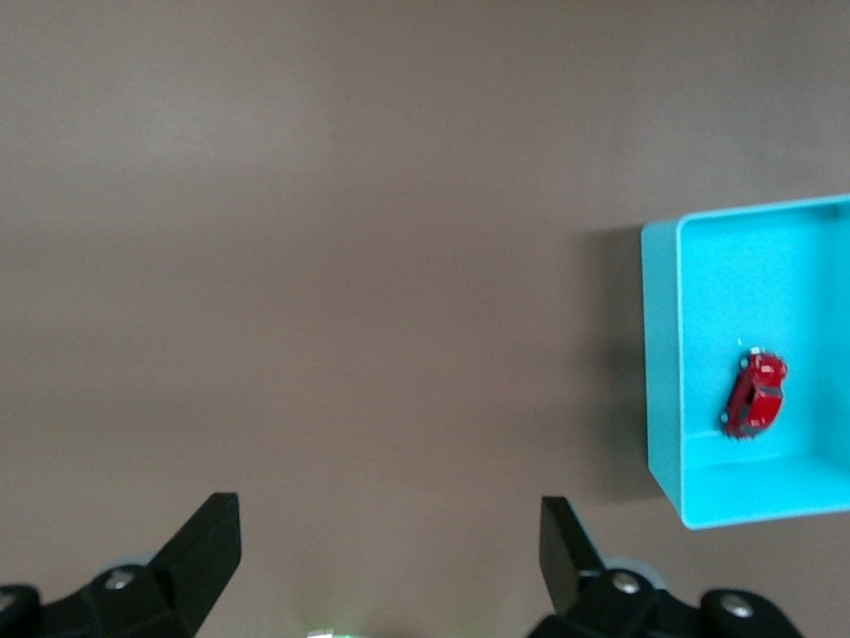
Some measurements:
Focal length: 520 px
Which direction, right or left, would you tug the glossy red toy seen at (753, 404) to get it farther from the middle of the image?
Right.

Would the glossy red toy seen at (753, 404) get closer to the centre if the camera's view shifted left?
No.

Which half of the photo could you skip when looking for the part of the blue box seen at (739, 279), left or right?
Left.

